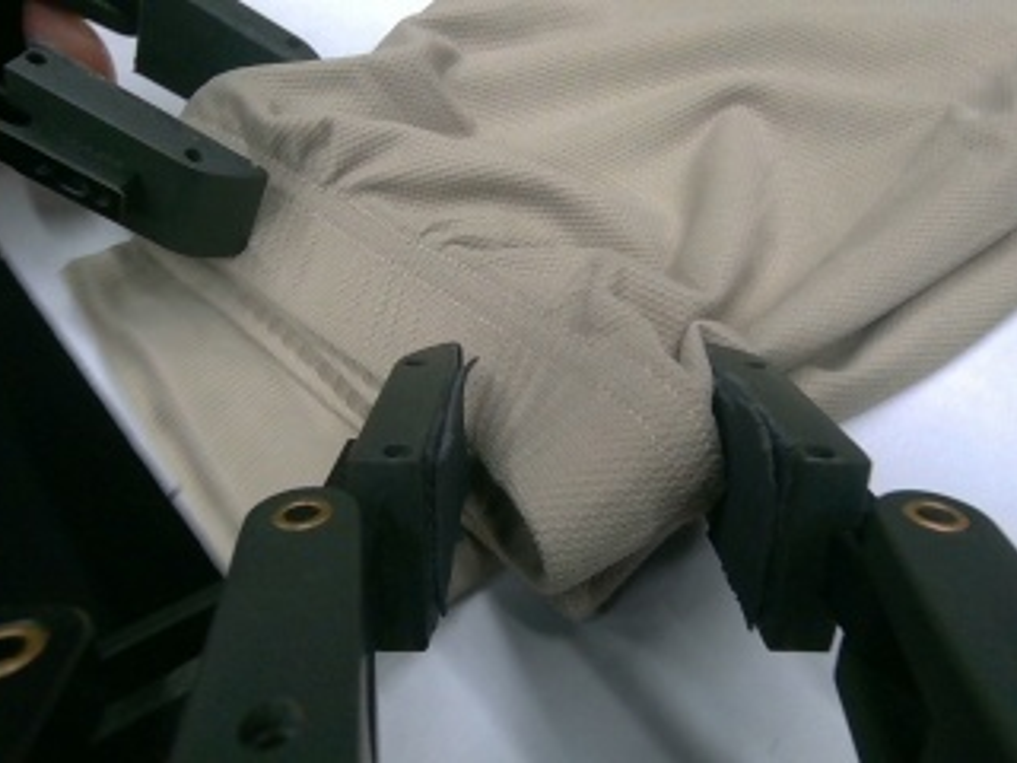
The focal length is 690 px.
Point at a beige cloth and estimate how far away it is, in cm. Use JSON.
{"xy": [595, 182], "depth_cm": 14.0}
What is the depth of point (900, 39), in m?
0.164
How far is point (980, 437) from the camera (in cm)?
10.4
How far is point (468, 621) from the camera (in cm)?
9.4
